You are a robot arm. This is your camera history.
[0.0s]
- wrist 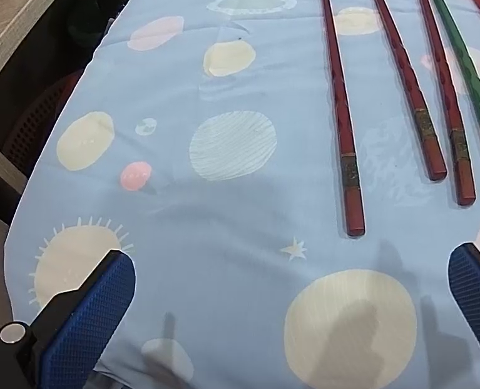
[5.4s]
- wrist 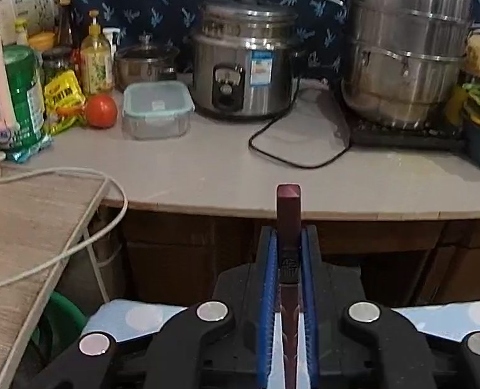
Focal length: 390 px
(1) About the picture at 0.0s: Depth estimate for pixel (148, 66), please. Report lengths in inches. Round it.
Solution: 10 inches
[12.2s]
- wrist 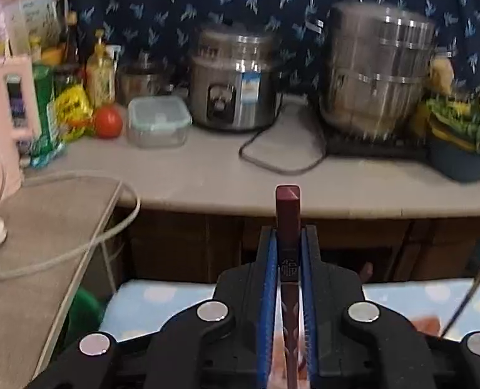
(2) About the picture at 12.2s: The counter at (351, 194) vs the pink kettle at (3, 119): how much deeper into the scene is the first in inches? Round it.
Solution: 8 inches
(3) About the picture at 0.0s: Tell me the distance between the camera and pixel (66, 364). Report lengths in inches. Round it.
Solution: 3 inches
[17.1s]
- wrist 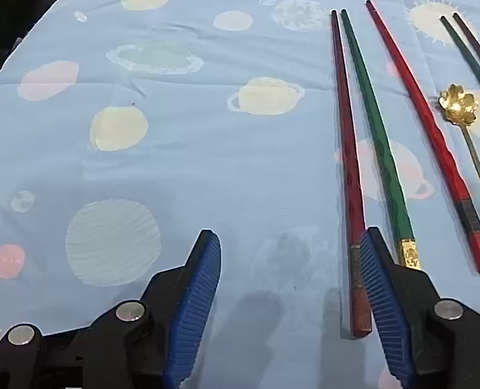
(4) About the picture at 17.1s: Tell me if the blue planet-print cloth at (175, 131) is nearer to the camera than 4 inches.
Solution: No
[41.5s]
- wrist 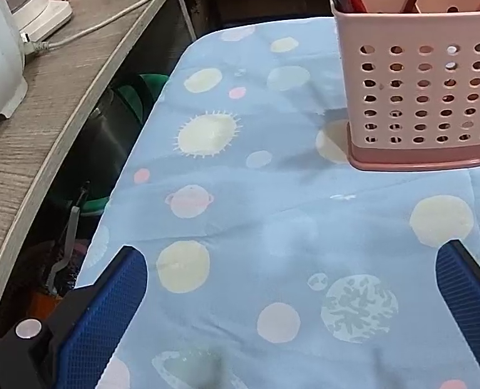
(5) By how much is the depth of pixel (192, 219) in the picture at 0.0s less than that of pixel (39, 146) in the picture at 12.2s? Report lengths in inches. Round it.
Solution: 23 inches
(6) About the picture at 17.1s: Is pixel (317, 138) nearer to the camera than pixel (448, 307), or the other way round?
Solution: Pixel (448, 307)
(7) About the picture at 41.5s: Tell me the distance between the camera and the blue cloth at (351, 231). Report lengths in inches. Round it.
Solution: 11 inches
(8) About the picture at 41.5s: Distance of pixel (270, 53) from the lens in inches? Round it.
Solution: 17 inches
